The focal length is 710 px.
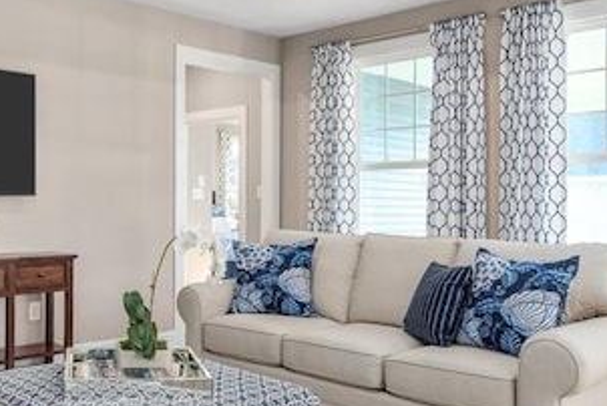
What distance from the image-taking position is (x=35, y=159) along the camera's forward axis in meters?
4.57

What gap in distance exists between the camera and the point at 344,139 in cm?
603

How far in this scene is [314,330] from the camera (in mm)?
3577

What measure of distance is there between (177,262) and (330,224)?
1324 millimetres

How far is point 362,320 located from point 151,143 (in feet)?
7.70

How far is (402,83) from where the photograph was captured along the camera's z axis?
600 centimetres

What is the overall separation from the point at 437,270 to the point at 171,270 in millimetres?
2682

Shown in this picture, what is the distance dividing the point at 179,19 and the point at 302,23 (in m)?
1.04

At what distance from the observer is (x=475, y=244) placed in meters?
3.70

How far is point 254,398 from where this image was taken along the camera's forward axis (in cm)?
238

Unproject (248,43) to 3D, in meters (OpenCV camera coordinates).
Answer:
(-0.49, -1.38, 6.19)

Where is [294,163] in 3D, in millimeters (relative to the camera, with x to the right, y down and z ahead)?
(-103, -348, 6449)

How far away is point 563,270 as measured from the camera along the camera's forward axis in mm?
3240

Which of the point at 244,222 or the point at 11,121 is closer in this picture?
the point at 11,121

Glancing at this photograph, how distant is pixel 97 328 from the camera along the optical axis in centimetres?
499

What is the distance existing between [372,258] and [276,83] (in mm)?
2921

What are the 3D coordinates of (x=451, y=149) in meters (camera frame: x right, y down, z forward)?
(1.03, -0.38, 5.42)

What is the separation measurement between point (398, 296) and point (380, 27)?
2.80 m

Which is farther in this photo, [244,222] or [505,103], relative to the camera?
[244,222]

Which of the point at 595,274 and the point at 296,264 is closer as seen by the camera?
the point at 595,274

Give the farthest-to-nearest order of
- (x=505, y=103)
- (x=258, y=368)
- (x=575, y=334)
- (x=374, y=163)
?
(x=374, y=163), (x=505, y=103), (x=258, y=368), (x=575, y=334)

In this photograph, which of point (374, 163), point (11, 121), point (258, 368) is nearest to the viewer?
point (258, 368)

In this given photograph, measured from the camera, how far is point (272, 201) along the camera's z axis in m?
6.47
